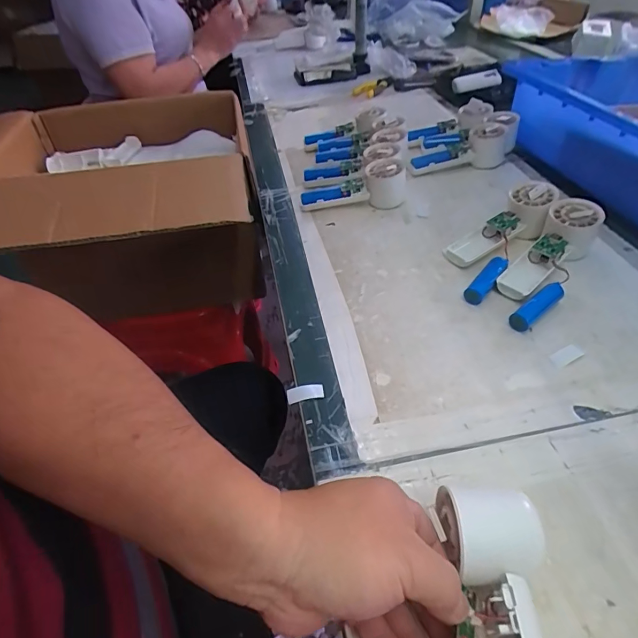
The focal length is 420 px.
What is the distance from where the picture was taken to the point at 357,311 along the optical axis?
1.540 feet

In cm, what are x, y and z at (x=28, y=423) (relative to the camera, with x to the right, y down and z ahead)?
(-15.6, 5.6, 22.4)

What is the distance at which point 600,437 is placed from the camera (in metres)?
0.345

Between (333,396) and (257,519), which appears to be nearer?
(257,519)

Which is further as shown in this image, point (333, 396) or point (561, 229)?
point (561, 229)

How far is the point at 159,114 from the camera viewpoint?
830mm

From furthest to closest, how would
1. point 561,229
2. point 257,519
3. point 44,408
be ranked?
point 561,229
point 44,408
point 257,519

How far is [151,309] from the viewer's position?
30.17 inches

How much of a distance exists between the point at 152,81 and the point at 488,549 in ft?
3.519

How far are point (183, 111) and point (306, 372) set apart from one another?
0.655 m

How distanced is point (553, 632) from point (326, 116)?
3.107 ft

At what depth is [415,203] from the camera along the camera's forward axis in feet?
2.010

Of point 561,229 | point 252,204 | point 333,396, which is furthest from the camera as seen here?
point 252,204

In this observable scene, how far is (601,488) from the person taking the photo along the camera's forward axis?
0.316 m

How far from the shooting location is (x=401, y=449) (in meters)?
0.348

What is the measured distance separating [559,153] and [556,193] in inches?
7.12

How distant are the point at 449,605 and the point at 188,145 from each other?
885 millimetres

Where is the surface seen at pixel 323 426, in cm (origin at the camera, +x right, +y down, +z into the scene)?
(0.4, 9.5, 36.8)

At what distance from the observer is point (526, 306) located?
0.430 m

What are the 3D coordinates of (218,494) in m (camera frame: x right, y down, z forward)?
(-0.050, 0.088, 0.209)

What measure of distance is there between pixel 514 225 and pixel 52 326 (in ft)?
1.610

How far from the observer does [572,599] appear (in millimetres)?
268

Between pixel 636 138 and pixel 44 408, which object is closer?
pixel 44 408
